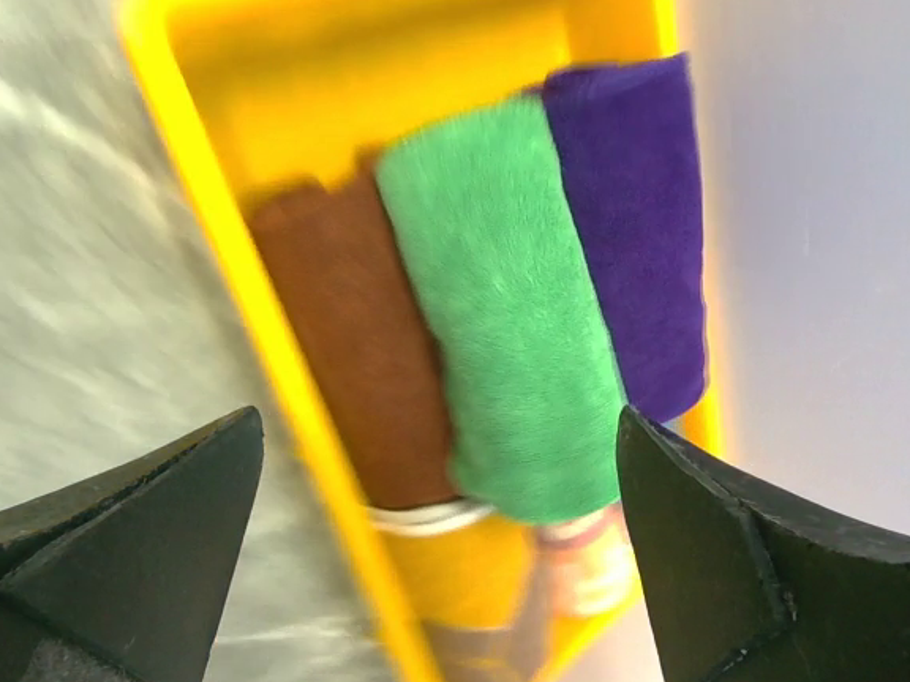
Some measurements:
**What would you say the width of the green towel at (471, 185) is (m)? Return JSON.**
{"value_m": 0.06}

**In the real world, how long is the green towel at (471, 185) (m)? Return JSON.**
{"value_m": 0.16}

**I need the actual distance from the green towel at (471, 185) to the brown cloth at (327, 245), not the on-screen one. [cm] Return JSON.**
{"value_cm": 6}

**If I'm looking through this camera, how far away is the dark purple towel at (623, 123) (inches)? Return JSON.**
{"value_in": 9}

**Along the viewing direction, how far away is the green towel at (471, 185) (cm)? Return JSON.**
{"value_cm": 22}

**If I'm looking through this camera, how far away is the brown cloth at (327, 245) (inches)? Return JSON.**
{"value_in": 9}

